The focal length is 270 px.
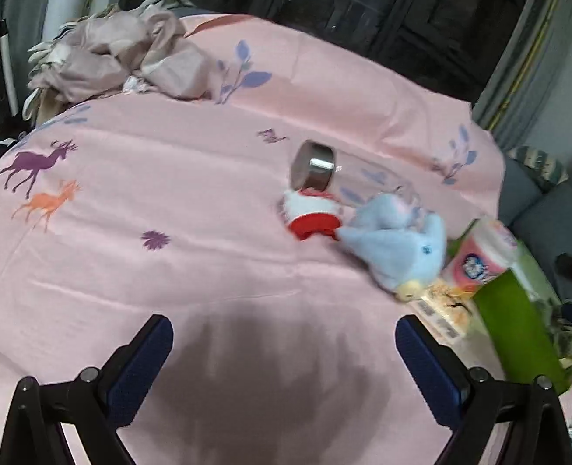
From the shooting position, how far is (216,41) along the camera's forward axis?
454mm

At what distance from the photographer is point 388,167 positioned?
0.526 meters

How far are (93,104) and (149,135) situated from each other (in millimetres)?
165

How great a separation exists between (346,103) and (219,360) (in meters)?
0.566

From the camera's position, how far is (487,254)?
0.727ft

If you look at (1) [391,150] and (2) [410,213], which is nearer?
(2) [410,213]

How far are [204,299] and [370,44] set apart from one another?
1339mm

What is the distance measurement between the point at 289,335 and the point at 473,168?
72.2 centimetres

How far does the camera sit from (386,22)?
891 mm

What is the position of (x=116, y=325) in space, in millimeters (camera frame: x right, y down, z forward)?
(-112, 60, 143)

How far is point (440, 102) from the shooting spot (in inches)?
22.93

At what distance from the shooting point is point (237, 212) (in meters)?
0.266

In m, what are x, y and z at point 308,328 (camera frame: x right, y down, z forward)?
(0.017, 0.073, 0.195)

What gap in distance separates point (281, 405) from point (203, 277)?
0.110 metres

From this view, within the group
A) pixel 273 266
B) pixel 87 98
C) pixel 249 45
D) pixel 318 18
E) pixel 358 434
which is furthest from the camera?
pixel 318 18

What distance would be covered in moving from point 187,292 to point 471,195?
2.618ft

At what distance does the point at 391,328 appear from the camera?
221 millimetres

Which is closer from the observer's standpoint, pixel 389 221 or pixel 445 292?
pixel 389 221

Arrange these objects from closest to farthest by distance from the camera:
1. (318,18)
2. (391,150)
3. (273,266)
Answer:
(273,266), (391,150), (318,18)

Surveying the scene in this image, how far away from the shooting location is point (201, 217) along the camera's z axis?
243 millimetres

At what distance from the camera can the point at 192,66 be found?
41.0cm

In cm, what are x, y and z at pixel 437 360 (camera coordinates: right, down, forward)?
(5.1, 4.3, 7.3)
